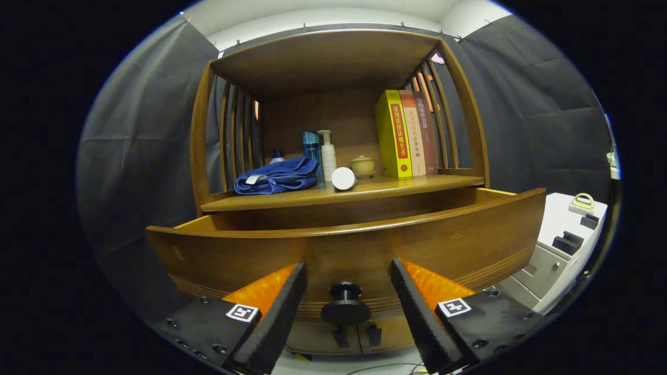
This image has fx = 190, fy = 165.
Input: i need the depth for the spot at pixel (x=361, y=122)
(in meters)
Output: The camera is 0.663 m from the spot at pixel (x=361, y=122).
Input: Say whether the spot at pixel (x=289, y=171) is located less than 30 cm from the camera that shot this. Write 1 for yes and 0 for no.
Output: 0
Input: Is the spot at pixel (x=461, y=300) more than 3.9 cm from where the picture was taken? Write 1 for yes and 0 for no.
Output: 1
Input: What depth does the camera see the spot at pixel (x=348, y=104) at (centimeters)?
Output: Estimated at 65.6 cm.
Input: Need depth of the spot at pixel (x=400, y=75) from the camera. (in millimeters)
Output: I'd estimate 498 mm.
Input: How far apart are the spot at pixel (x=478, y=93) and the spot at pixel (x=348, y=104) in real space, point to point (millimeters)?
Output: Best guess: 1091 mm.
